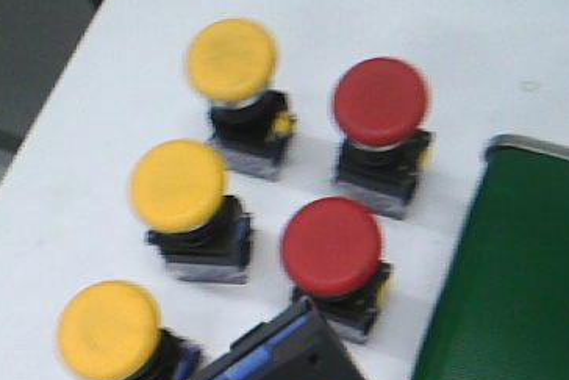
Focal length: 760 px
What's the camera's distance to the yellow button at (x=111, y=324) (centimetres)?
=> 27.7 centimetres
How much is the width of the red button at (x=382, y=97) (centimetres)?
=> 3.6 centimetres
How far from the red button at (x=382, y=97) is the yellow button at (x=111, y=324) (centimetres)?
=> 13.3 centimetres
